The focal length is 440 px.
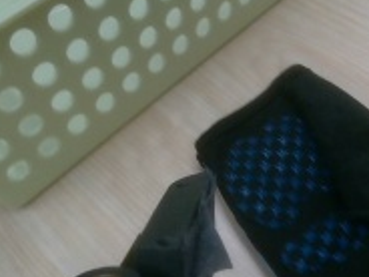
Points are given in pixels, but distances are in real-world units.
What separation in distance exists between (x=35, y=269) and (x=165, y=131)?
0.082m

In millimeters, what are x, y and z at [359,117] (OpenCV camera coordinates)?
(79, -10, 187)

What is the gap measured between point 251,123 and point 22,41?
3.80 inches

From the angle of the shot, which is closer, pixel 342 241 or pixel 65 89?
pixel 342 241

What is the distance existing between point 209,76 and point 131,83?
0.044 metres

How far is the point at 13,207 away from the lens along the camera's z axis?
0.658 ft

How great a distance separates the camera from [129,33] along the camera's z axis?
18.5 centimetres

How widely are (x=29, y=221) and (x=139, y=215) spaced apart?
4.9cm

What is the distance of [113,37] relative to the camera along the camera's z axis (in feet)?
0.595

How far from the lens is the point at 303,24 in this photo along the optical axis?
23.7 centimetres

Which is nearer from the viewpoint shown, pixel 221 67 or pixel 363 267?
pixel 363 267

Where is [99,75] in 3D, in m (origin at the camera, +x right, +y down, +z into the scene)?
(-0.033, -0.025, 0.188)

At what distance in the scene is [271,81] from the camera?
8.64 inches

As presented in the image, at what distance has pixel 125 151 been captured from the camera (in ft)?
0.696

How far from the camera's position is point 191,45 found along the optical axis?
0.709 feet

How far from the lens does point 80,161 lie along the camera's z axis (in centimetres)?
21.4
